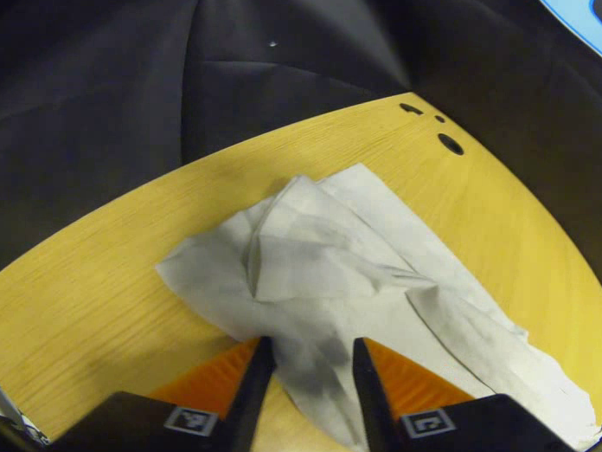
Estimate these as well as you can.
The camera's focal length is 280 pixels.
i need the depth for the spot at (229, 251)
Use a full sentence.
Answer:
In camera coordinates, the spot at (229, 251) has a depth of 16.6 centimeters.
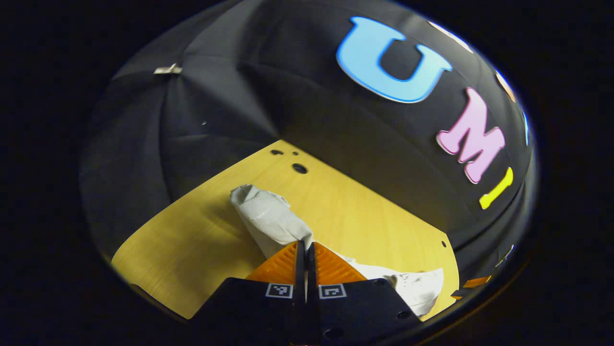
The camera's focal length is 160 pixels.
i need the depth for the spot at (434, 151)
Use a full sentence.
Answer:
In camera coordinates, the spot at (434, 151) has a depth of 36.2 centimeters.
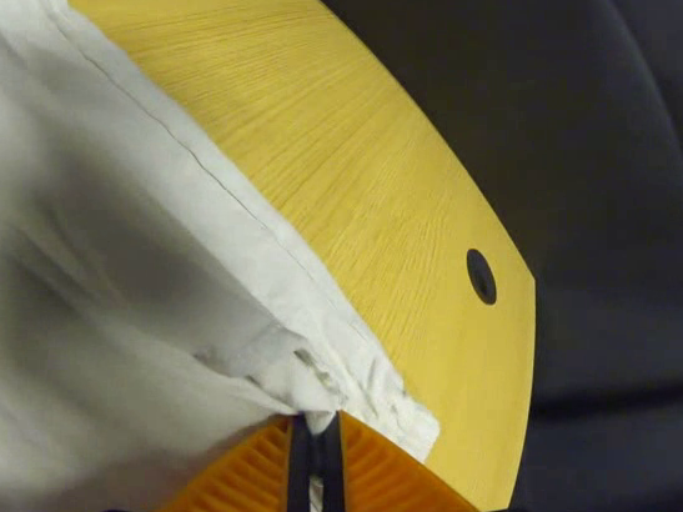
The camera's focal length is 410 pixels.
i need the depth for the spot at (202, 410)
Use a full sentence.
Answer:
In camera coordinates, the spot at (202, 410) has a depth of 11.9 centimeters.
